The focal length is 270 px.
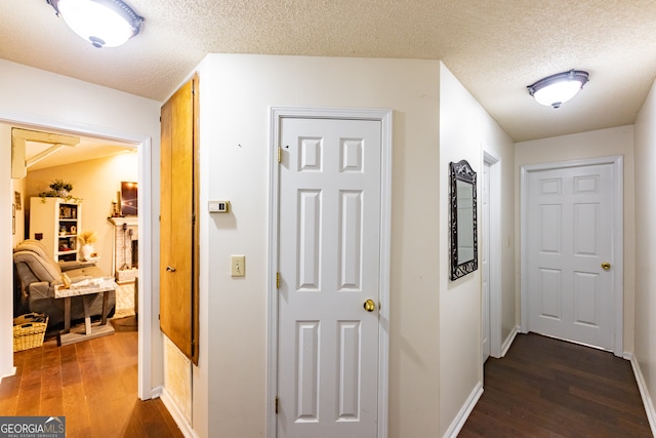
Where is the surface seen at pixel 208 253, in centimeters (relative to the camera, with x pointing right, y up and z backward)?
(-70, -20, -157)

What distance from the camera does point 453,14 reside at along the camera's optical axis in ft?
4.14

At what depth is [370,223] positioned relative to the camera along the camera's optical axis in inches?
62.2

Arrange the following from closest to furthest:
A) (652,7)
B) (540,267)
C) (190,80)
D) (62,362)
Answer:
(652,7), (190,80), (62,362), (540,267)

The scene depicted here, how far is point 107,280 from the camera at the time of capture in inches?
140

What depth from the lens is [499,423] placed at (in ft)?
6.25

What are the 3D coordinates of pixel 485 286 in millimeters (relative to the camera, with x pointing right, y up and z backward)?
(1569, -675, -2672)

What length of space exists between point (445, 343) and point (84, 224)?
6.94 metres

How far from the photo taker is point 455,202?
1.79m

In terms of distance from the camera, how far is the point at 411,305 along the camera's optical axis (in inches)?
63.4

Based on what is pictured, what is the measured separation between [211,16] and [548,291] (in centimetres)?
421

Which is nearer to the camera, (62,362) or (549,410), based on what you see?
(549,410)

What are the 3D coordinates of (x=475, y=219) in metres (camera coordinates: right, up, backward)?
(1.16, 0.00, -2.11)

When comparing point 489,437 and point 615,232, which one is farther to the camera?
point 615,232

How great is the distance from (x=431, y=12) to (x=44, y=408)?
3.61m

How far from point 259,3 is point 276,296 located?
1.47 m

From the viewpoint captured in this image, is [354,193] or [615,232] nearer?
[354,193]

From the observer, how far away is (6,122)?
5.41 feet

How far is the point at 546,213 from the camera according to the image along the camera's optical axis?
324 centimetres

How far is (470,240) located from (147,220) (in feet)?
8.28

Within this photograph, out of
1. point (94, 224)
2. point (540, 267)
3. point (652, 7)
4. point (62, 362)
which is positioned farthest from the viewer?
point (94, 224)

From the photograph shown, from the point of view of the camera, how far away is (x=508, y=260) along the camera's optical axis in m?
3.13

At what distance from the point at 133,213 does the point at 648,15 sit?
7.43 meters
